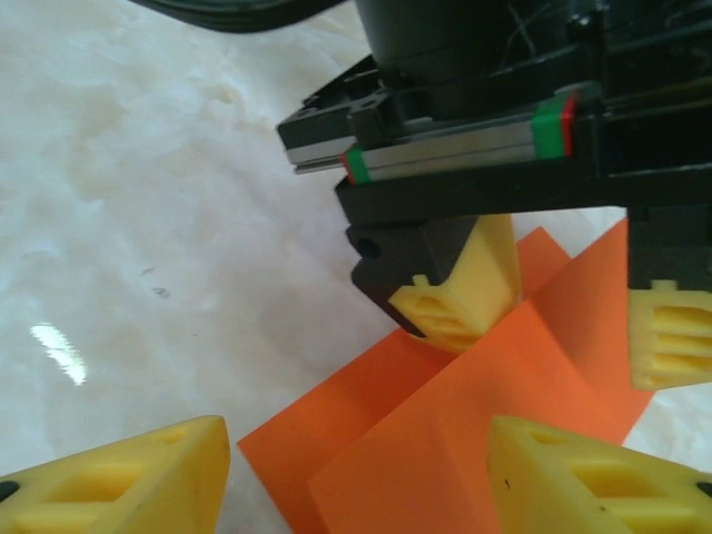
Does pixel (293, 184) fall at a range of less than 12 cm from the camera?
No.
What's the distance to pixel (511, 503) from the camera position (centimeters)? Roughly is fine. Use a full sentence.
Along the camera's viewing axis, pixel (511, 503) is 8 cm out.
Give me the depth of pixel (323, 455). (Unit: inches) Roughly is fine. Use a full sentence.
The range from the camera to pixel (323, 455) is 6 in.
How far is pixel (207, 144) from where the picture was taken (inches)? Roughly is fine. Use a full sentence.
The z-distance from the camera to pixel (207, 144) is 8 in.
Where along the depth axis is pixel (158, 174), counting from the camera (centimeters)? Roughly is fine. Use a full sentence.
From the viewpoint of this photo, pixel (158, 174) is 18 cm away.
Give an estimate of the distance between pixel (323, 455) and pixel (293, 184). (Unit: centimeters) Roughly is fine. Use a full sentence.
The real-world distance between pixel (323, 455) and pixel (293, 184) is approximately 12 cm.
